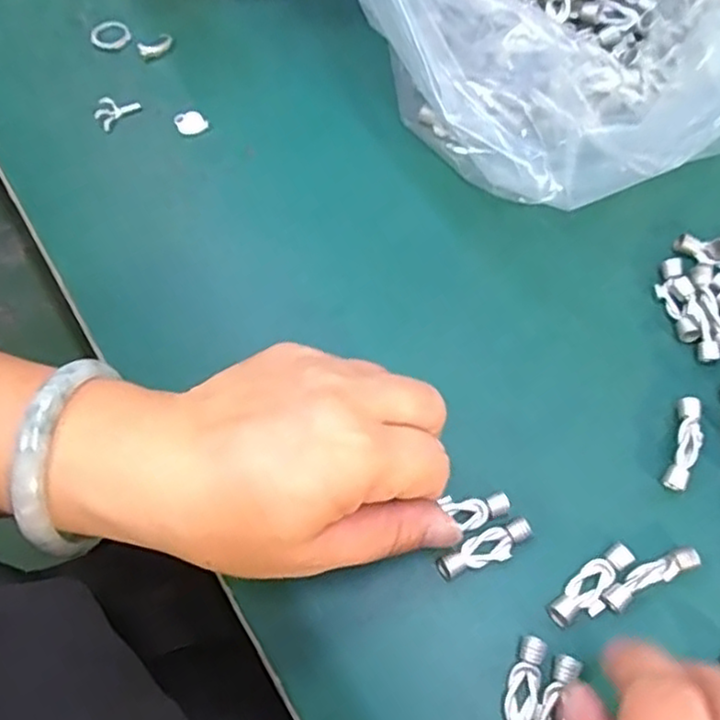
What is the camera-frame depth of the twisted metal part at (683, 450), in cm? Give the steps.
Edges: (695, 397), (676, 492)
Actual size across the line of sight ≈ 3.8 cm
Size in pixels = √((695 - 676)² + (492 - 397)²) = 97 px
Focal length ≈ 680 px
Depth = focal length × actual size / size in pixels = 680 × 3.8 / 97 = 26.6 cm
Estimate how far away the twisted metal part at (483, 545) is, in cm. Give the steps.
Edges: (436, 564), (531, 532)
Actual size across the line of sight ≈ 3.8 cm
Size in pixels = √((531 - 436)² + (564 - 532)²) = 100 px
Depth = focal length × actual size / size in pixels = 680 × 3.8 / 100 = 25.8 cm
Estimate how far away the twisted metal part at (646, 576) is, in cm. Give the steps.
Edges: (606, 603), (695, 550)
Actual size across the line of sight ≈ 3.8 cm
Size in pixels = √((695 - 606)² + (603 - 550)²) = 104 px
Depth = focal length × actual size / size in pixels = 680 × 3.8 / 104 = 24.8 cm
